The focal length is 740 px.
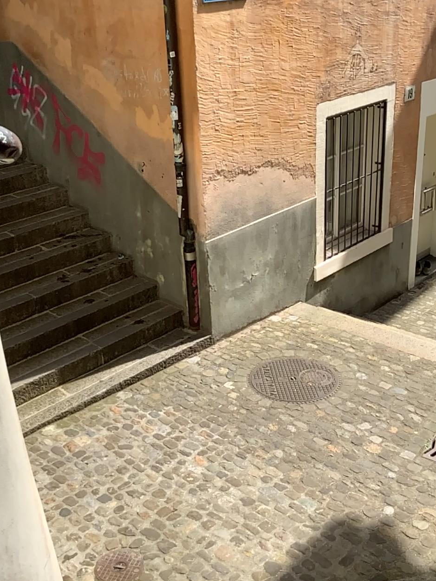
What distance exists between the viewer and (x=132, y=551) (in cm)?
407

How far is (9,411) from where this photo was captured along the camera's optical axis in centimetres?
223

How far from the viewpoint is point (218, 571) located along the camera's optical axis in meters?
3.90

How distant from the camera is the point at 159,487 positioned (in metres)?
4.68

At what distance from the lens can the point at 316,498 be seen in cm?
455

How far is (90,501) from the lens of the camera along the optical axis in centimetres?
452

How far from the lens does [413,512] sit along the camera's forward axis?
173 inches

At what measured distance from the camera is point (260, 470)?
4.88 metres

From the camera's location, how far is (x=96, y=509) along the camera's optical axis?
14.6 ft

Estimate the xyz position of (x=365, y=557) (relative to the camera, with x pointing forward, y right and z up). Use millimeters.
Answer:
(3934, 778, -1412)
